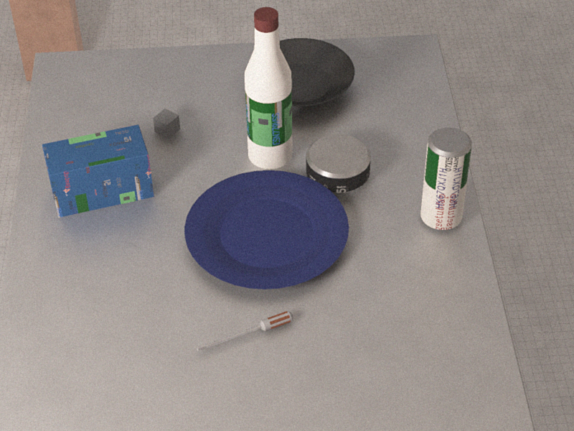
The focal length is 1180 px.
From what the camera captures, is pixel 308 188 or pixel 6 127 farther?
pixel 6 127

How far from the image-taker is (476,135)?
2784 mm

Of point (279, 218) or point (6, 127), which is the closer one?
point (279, 218)

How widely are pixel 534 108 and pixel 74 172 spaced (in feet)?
5.366

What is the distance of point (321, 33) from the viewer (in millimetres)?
3067

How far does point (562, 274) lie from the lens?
8.128 feet

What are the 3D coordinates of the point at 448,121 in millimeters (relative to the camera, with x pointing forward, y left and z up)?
(1644, -226, 131)

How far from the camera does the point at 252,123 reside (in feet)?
5.040

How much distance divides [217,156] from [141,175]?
0.425ft

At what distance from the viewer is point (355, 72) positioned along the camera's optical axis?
172.2 centimetres

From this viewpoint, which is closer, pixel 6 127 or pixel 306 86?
pixel 306 86

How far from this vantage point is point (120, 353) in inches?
53.88

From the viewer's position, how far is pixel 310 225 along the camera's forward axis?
1502mm

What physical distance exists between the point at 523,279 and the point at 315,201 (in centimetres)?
106.1

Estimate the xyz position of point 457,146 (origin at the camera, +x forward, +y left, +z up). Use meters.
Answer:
(1.410, -0.204, 0.082)

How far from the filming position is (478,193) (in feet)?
8.687

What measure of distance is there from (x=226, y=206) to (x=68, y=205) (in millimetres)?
202
